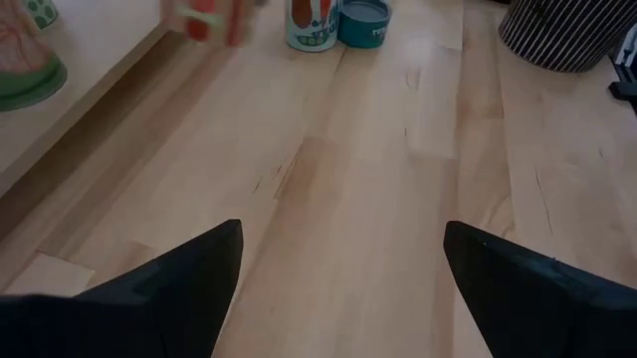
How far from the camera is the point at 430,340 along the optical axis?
20.7 cm

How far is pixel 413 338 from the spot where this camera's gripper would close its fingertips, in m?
0.14

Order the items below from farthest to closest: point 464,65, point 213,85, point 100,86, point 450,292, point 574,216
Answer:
point 464,65, point 213,85, point 574,216, point 100,86, point 450,292

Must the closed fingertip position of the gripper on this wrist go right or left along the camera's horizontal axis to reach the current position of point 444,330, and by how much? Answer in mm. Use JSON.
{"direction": "right", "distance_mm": 71}

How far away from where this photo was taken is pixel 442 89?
363mm

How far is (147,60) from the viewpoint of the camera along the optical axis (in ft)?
1.11

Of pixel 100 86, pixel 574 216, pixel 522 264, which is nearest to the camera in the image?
pixel 522 264

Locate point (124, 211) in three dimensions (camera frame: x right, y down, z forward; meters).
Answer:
(-0.145, 0.022, 0.237)

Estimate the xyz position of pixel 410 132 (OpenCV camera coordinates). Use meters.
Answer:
(0.088, -0.049, 0.316)

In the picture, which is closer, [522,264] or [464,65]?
[522,264]

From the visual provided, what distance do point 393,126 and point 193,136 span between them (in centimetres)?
18.8

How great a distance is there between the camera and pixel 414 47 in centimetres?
40.7

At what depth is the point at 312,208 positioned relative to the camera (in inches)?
10.04

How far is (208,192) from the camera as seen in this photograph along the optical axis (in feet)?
0.83

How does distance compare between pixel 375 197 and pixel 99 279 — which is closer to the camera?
pixel 99 279

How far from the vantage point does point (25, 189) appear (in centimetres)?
23.9

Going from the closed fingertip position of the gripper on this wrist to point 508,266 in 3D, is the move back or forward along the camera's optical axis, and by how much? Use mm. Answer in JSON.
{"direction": "back", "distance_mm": 32}

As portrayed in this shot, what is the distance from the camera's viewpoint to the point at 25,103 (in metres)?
0.23

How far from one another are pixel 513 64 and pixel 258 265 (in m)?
0.40

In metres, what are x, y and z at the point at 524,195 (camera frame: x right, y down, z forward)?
(0.181, 0.012, 0.284)

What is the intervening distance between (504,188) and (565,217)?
0.06 metres

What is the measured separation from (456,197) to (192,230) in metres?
0.21

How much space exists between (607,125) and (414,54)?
0.750ft

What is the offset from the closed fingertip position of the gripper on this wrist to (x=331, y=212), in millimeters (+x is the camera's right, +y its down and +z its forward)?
(-1, 5, 146)

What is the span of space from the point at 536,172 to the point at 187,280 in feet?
1.09

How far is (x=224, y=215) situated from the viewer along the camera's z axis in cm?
24.4

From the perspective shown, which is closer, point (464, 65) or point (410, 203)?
point (410, 203)
